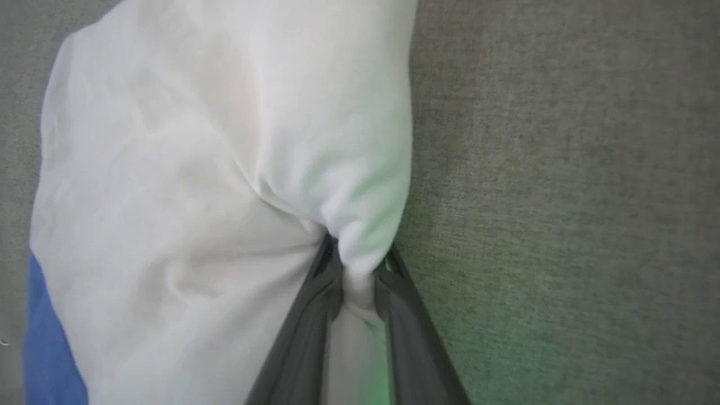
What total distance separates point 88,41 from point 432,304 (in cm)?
19.3

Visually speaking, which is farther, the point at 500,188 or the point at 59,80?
the point at 59,80

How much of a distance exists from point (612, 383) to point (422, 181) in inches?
3.22

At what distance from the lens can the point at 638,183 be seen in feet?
0.251

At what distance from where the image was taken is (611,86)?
0.080 metres

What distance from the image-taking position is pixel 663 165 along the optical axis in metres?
0.075

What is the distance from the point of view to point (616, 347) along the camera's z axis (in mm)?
76

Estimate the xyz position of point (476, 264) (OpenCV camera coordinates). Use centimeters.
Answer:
(3.8, 2.1, 9.0)

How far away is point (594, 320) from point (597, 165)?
4.6 cm

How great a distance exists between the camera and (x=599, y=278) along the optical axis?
0.079 m

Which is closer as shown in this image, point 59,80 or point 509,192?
point 509,192

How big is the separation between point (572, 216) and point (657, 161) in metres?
0.028

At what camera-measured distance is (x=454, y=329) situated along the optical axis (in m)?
0.090

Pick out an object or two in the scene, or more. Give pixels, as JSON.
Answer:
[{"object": "shirt", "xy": [186, 168]}]

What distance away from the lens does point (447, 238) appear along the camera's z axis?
0.093 meters

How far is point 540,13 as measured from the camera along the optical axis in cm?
8.7

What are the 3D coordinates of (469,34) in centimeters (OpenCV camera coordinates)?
(3.7, -5.6, 9.1)
